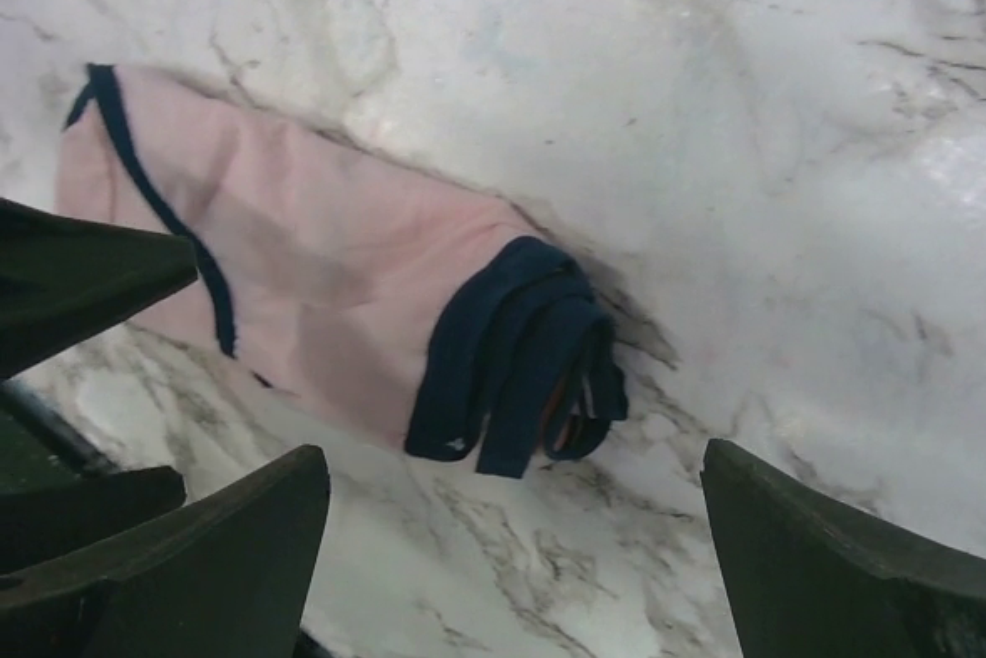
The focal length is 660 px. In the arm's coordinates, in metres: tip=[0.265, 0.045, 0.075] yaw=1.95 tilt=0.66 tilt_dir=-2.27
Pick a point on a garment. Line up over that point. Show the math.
Garment: pixel (389, 295)
Spot straight below the gripper: (566, 401)
Gap right in the picture: about -0.064 m
Gap up in the picture: about 0.023 m
Picture right, in the arm's axes = (cos(yaw), sin(yaw)) = (cos(1.95), sin(1.95)) = (-0.370, 0.929)
Picture up, in the arm's axes = (-sin(yaw), cos(yaw)) = (-0.929, -0.370)
Move = gap right * picture right + gap up * picture up = -0.064 * (-0.370, 0.929) + 0.023 * (-0.929, -0.370) = (0.002, -0.068) m
Target = tip + move = (0.265, 0.045) + (0.002, -0.068) = (0.267, -0.023) m
Distance to move = sqrt(0.002^2 + (-0.068)^2) = 0.068 m
Already lined up (within 0.02 m)? 0.068 >= 0.02, so no
